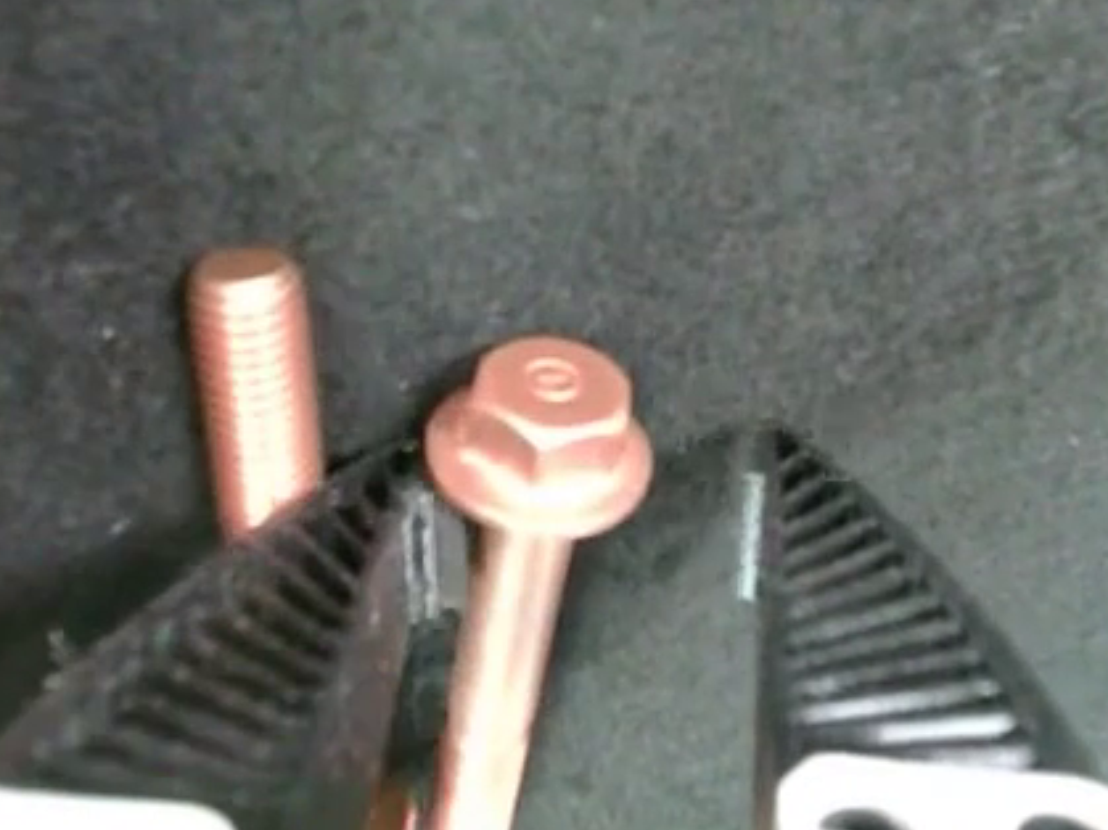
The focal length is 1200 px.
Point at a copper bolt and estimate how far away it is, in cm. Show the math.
Pixel: (249, 329)
Endpoints: (198, 396), (316, 381)
Apparent size = √((316 − 198)² + (396 − 381)²) = 119 px
True size ≈ 1.1 cm
Depth = focal length × true size / apparent size = 1200 × 1.1 / 119 = 11.1 cm
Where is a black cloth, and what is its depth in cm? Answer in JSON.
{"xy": [879, 33], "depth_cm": 11.0}
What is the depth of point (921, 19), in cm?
11.1
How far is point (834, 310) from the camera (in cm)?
12.8
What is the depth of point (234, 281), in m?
0.101
